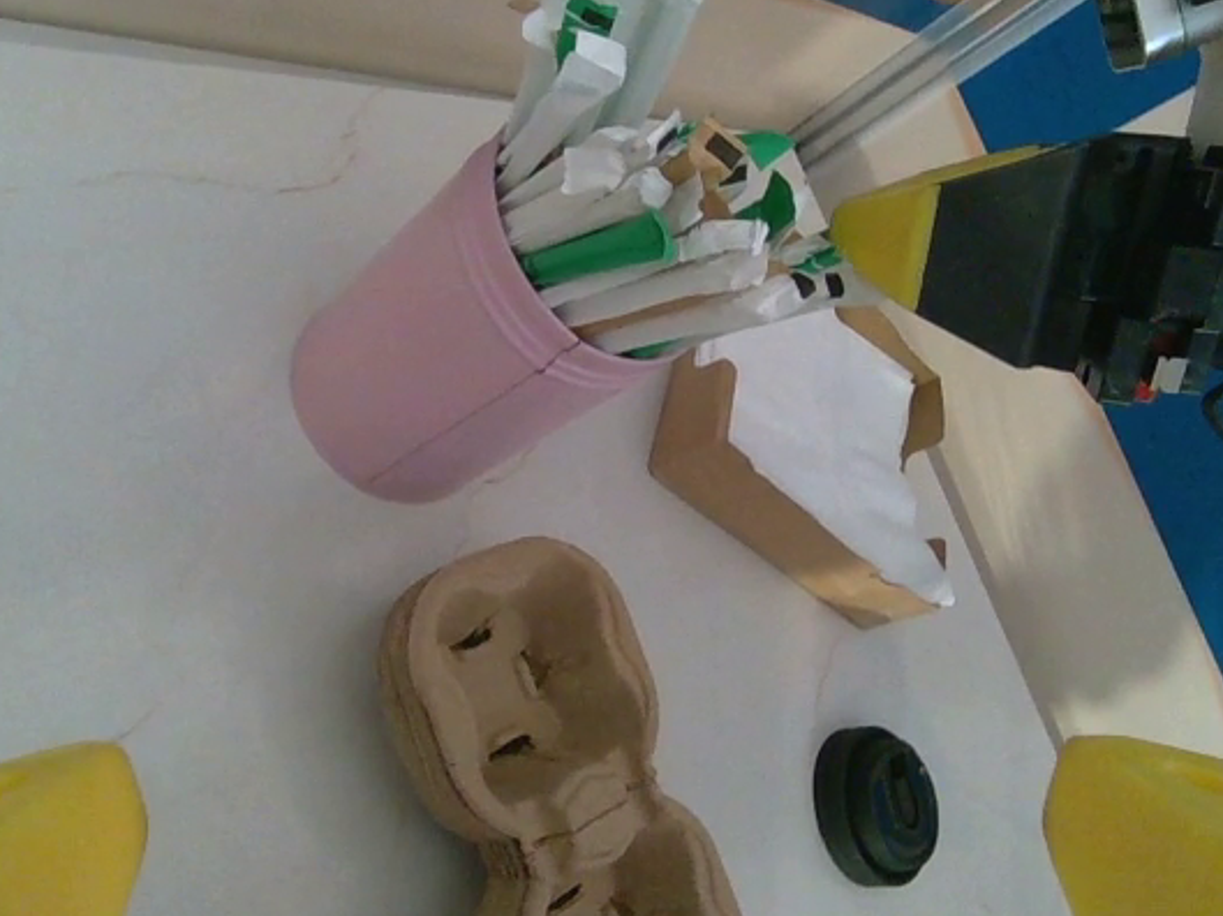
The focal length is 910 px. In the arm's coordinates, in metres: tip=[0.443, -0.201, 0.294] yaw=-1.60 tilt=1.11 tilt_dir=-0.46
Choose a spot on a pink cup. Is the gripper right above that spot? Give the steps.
Pink cup: at (440, 366)
Going straight down, the gripper lands at: (36, 893)
Gap right in the image ~ 0.070 m
Gap up in the image ~ 0.170 m
Image right, in the arm's axes = (cos(yaw), sin(yaw)) = (cos(-1.60), sin(-1.60)) = (-0.029, -1.000)
Image up, in the arm's axes = (-sin(yaw), cos(yaw)) = (1.000, -0.029)
Move = gap right * image right + gap up * image up = 0.070 * (-0.029, -1.000) + 0.170 * (1.000, -0.029) = (0.168, -0.075) m
Goal = tip + move = (0.443, -0.201) + (0.168, -0.075) = (0.611, -0.276) m
Length of the move = sqrt(0.168**2 + (-0.075)**2) = 0.184 m
Lined up (within 0.02 m)? 0.184 >= 0.02, so no
